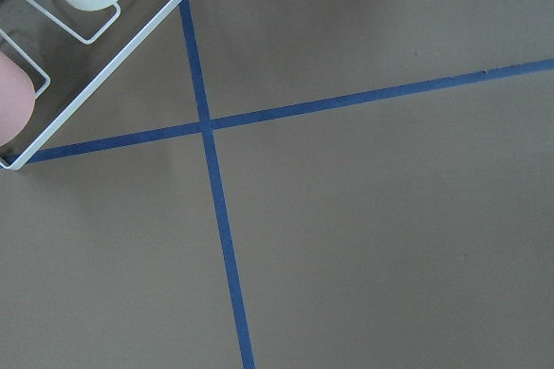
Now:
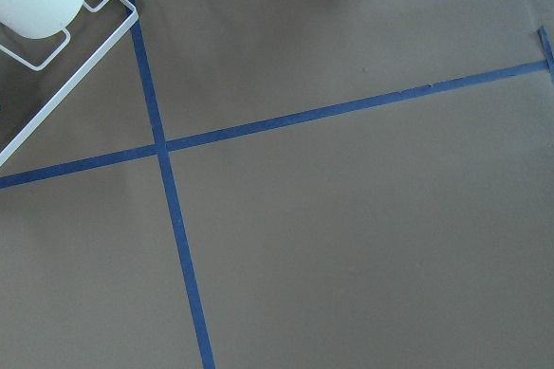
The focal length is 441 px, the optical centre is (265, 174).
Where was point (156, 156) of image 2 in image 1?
[200, 134]
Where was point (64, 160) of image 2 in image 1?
[110, 134]
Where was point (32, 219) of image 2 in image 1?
[78, 191]
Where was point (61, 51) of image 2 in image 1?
[110, 25]
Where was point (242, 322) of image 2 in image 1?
[279, 304]
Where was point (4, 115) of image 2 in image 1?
[54, 87]
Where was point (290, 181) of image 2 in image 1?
[334, 165]
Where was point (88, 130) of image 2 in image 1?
[135, 105]
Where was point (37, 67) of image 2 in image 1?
[87, 41]
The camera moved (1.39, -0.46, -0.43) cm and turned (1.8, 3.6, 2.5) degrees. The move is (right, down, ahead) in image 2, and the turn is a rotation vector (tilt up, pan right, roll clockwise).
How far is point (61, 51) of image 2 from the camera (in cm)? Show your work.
Same point in image 1: (110, 25)
Lens distortion: small
With the camera's turn undone = (110, 25) rotated by (-1.8, -3.6, -2.5) degrees = (74, 44)
Shift in x = 74 - 61 = 13 px
Pixels from centre = 74 - 265 = -191 px
Depth = (focal length × move right - pixels from centre × move ahead) / shift = (441 × 1.39 - (-191) × (-0.43)) / 13 = (612.99 - 82.13) / 13 = 530.86 / 13 = 40.8 cm
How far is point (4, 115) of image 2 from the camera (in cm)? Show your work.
Same point in image 1: (54, 87)
Lens distortion: small
With the camera's turn undone = (54, 87) rotated by (-1.8, -3.6, -2.5) degrees = (17, 109)
Shift in x = 17 - 4 = 13 px
Pixels from centre = 17 - 265 = -248 px
Depth = (focal length × move right - pixels from centre × move ahead) / shift = (441 × 1.39 - (-248) × (-0.43)) / 13 = (612.99 - 106.64) / 13 = 506.35 / 13 = 39.0 cm
